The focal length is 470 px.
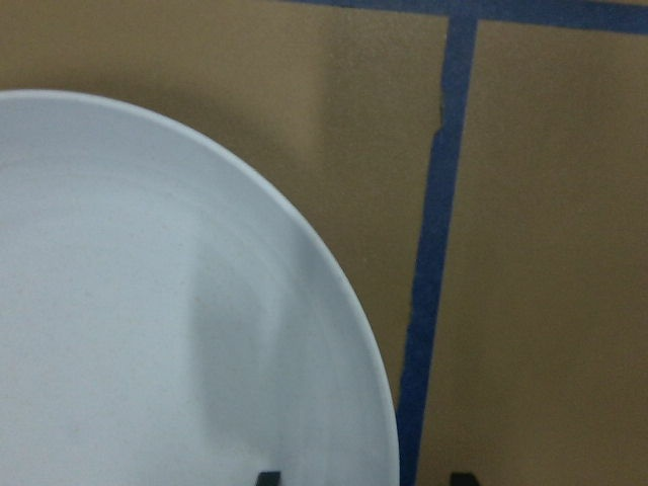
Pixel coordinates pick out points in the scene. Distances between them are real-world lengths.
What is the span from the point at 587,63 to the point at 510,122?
3.3cm

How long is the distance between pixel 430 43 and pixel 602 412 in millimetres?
142

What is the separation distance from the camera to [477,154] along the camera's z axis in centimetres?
16.4

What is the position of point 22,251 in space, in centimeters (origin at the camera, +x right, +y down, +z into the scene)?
(-11.0, 0.4, 17.0)

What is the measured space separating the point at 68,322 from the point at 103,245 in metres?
0.03

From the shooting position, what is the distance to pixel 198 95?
0.560ft

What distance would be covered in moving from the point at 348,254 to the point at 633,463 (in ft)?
0.40

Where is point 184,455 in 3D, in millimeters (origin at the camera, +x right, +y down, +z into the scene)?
(-51, 77, 168)

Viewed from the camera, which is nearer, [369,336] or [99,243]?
[369,336]

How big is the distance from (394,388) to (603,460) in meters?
0.08

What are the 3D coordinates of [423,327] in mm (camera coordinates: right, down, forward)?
(35, 30, 165)

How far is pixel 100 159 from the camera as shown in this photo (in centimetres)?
15.8

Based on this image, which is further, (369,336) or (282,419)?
(282,419)

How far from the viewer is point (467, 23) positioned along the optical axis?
164 millimetres

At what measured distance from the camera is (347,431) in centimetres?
15.2

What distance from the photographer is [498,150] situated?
16.3cm

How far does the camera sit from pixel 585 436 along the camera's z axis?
0.531 ft

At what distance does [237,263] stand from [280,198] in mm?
31

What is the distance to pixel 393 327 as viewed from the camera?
16.6 centimetres

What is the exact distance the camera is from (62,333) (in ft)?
0.56
